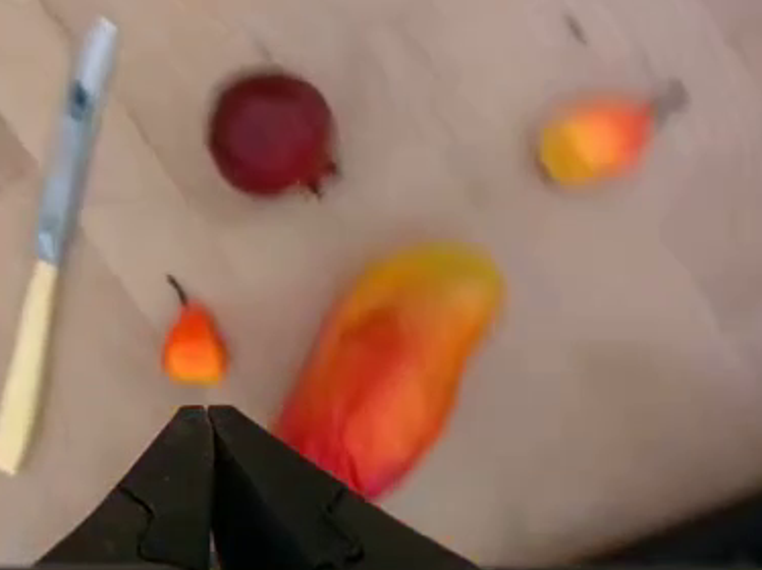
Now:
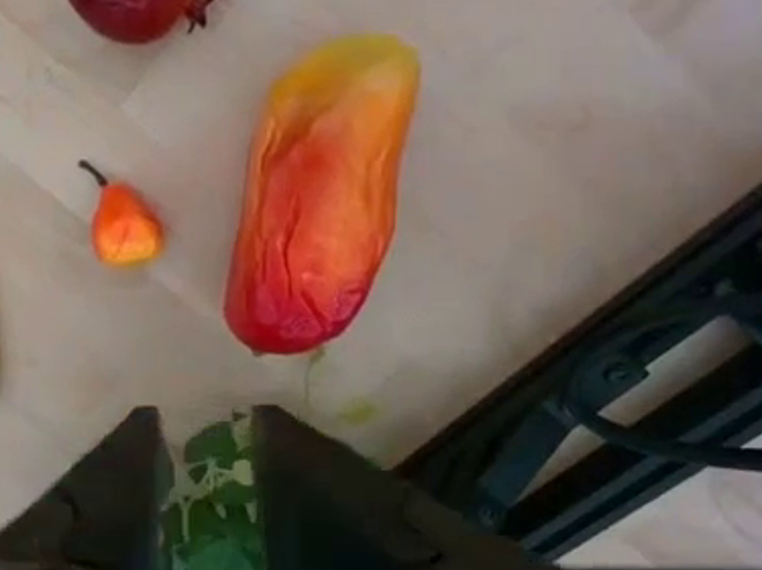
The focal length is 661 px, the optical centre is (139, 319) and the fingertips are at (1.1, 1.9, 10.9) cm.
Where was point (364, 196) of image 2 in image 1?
[426, 391]
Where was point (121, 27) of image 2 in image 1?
[243, 178]
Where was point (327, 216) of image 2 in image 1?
[388, 399]
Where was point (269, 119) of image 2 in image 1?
[357, 296]
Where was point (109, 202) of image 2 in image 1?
[186, 323]
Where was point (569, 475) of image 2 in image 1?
out of view
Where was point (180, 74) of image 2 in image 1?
[281, 225]
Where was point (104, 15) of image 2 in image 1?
[233, 166]
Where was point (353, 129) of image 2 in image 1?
[431, 331]
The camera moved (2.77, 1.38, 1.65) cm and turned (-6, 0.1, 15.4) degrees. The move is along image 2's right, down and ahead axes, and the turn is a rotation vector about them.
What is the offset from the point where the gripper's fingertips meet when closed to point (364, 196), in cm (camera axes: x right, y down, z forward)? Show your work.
In image 1: (426, 391)
Lens distortion: small
Without the rotation = (426, 391) rotated by (6, -0.1, -15.4) degrees = (424, 244)
Shift in x = 424 - 364 = 60 px
Pixels from centre = 424 - 139 = 285 px
Depth = (focal length * move right - pixels from centre * move ahead) / shift = (661 * 2.77 - 285 * 1.65) / 60 = (1830.97 - 470.25) / 60 = 1360.72 / 60 = 22.7 cm
Right of the camera = (x - centre x) * depth / focal length = (364 - 139) * 22.7 / 661 = 7.7 cm
Down from the camera = (y - centre y) * depth / focal length = (196 - 319) * 22.7 / 661 = -4.2 cm
Offset = (right, down, depth) - fingertips = (7.7, -4.2, 22.7) - (1.1, 1.9, 10.9) = (6.6, -6.1, 11.8) cm
Between the fingers? no
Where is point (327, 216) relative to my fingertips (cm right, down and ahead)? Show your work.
In image 1: (388, 399)
Lens distortion: small
Without the rotation = (388, 399) rotated by (6, -0.1, -15.4) degrees = (389, 262)
Shift in x = 389 - 327 = 62 px
Pixels from centre = 389 - 139 = 250 px
Depth = (focal length * move right - pixels from centre * move ahead) / shift = (661 * 2.77 - 250 * 1.65) / 62 = (1830.97 - 412.5) / 62 = 1418.47 / 62 = 22.9 cm
Right of the camera = (x - centre x) * depth / focal length = (327 - 139) * 22.9 / 661 = 6.5 cm
Down from the camera = (y - centre y) * depth / focal length = (216 - 319) * 22.9 / 661 = -3.6 cm
Offset = (right, down, depth) - fingertips = (6.5, -3.6, 22.9) - (1.1, 1.9, 10.9) = (5.4, -5.5, 12.0) cm
Between the fingers? no
